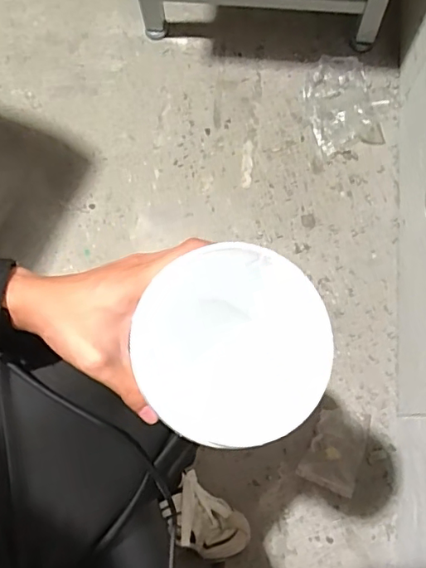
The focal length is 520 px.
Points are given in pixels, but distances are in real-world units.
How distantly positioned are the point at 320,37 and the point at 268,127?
0.727ft

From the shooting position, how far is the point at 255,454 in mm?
872

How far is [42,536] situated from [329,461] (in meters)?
0.569

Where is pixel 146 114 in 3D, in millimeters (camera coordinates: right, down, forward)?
(-126, -320, 989)

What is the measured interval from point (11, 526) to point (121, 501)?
8.3cm

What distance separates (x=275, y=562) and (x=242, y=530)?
0.101 m

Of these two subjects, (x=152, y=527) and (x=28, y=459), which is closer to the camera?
(x=28, y=459)

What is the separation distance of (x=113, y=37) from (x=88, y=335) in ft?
2.724

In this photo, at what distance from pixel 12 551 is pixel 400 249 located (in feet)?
2.551

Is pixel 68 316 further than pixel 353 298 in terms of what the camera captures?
No

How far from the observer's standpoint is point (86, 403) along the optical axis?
41.9 cm

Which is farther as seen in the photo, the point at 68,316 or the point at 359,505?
the point at 359,505

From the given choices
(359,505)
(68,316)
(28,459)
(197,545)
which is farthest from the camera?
(359,505)

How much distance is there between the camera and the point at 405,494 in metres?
0.836

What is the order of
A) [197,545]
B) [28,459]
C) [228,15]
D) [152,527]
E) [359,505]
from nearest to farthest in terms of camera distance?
[28,459], [152,527], [197,545], [359,505], [228,15]

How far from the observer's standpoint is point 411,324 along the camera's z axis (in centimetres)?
90.1

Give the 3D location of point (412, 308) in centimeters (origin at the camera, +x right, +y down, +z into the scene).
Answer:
(34.9, 4.3, 90.5)

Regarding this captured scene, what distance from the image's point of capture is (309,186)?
967 millimetres

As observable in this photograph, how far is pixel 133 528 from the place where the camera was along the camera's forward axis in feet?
1.553

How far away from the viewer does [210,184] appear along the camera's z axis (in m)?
0.960

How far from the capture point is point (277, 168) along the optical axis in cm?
97.3

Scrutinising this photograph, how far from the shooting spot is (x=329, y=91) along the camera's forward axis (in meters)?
0.998

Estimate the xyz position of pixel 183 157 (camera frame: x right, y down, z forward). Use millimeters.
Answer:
(-54, -236, 971)
